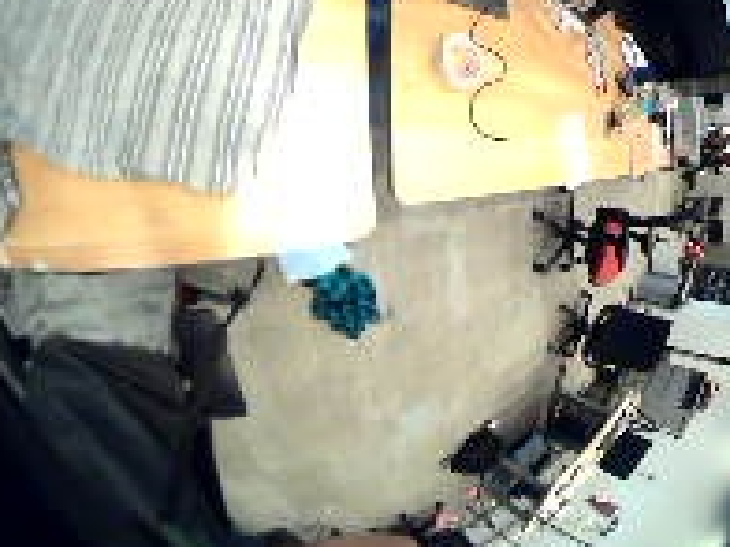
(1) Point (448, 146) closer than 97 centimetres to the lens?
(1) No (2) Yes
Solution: (2)
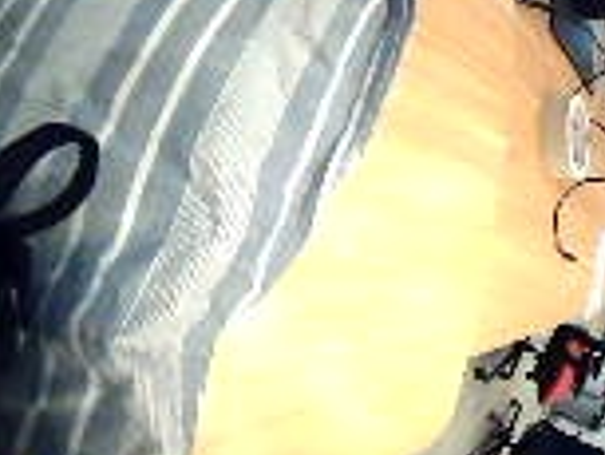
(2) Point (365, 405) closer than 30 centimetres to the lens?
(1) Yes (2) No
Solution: (1)
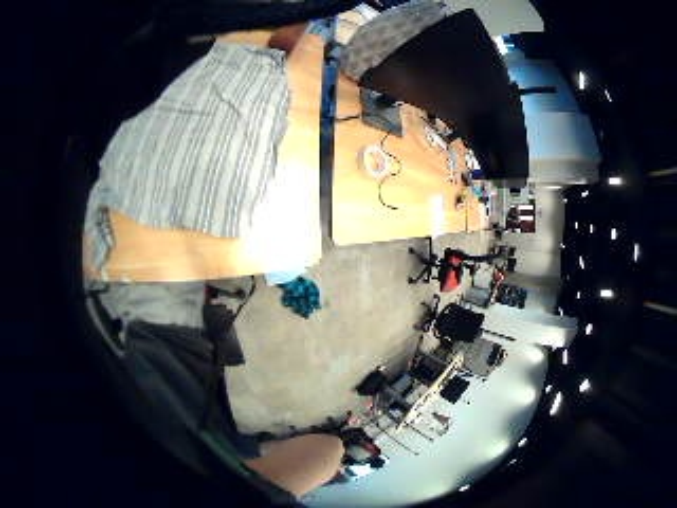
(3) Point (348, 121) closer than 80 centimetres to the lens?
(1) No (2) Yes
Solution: (2)
